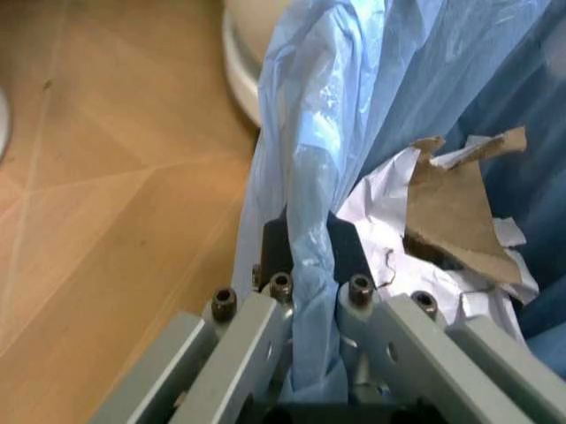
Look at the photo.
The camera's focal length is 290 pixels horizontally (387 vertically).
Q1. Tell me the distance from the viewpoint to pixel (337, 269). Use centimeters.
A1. 10.3 centimeters

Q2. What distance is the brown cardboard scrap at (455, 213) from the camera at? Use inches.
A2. 9.4 inches

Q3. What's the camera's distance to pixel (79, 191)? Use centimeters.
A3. 48.4 centimeters

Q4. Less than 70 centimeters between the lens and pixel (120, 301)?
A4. yes

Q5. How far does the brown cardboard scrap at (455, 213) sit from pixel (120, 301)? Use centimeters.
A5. 42.9 centimeters

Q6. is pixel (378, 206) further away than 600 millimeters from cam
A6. no

